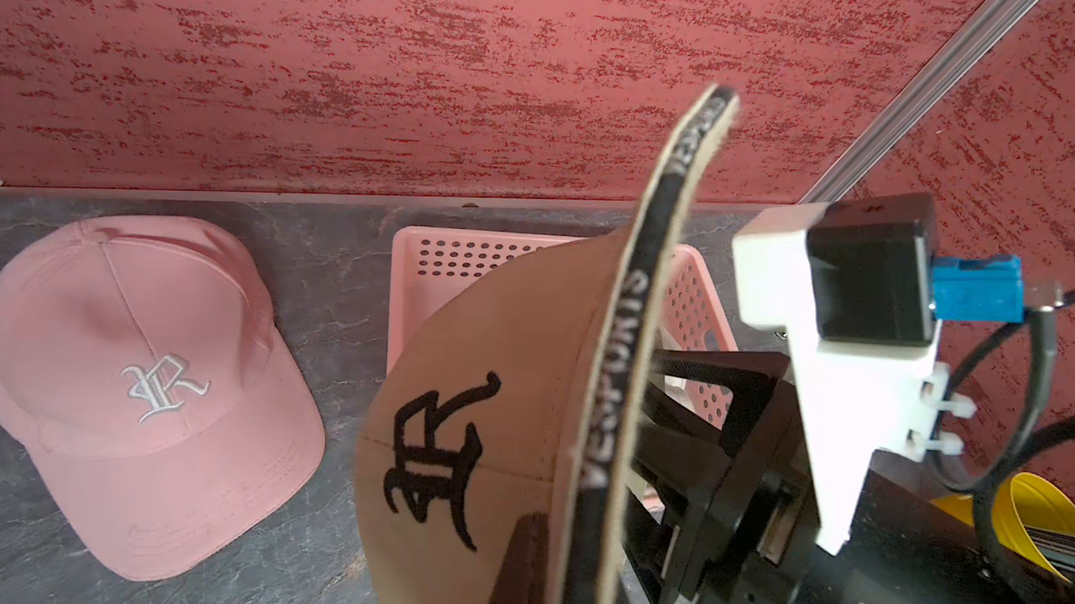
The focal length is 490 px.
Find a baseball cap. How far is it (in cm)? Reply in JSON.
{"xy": [133, 367], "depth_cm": 32.2}
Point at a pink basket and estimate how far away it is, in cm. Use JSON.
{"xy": [440, 259], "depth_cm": 50.2}
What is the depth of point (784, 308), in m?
0.133
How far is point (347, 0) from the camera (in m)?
0.418
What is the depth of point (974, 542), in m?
0.155
